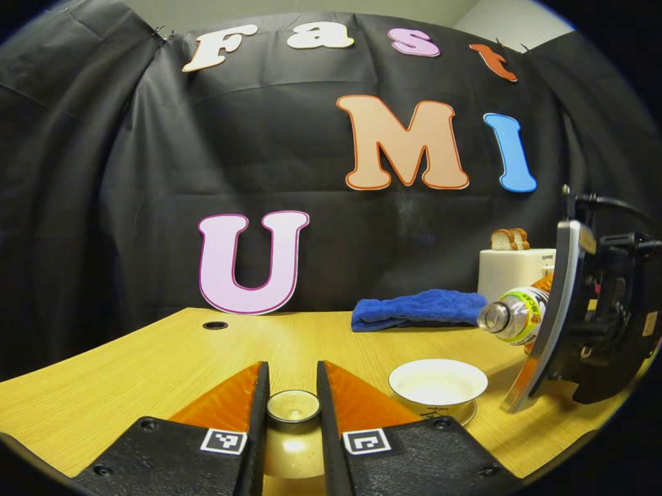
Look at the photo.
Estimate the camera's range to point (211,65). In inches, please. 26.4 in
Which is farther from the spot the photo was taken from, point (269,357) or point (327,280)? point (327,280)
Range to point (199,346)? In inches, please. 14.4 in
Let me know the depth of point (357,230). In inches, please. 26.8 in
